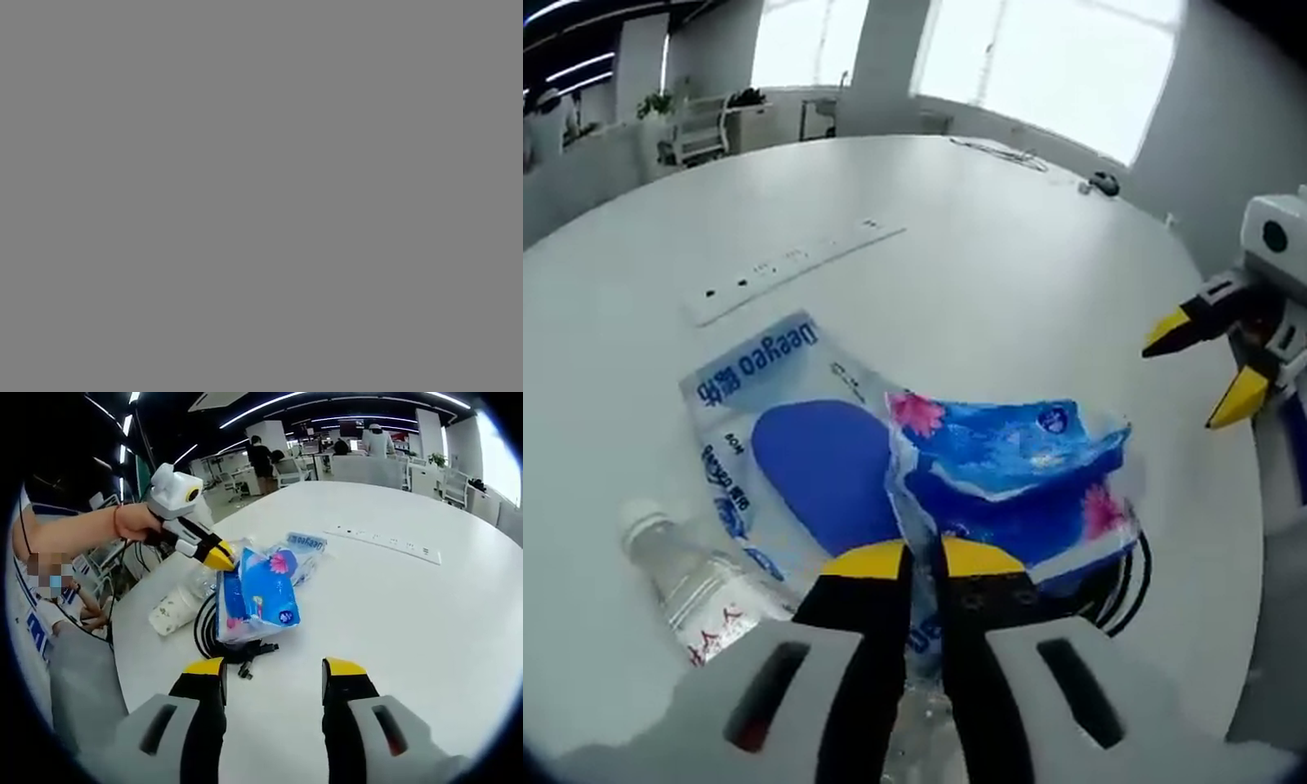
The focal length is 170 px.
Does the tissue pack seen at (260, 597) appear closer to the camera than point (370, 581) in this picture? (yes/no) Yes.
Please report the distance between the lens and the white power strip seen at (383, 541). About 31.4 cm from the camera.
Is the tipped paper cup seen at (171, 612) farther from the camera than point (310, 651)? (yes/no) Yes.
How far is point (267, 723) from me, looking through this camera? 14.1 cm or so.
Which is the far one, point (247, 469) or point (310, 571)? The farther one is point (247, 469).
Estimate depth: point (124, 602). It's 41.4 cm away.
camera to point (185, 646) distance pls I'd estimate 24.4 cm.
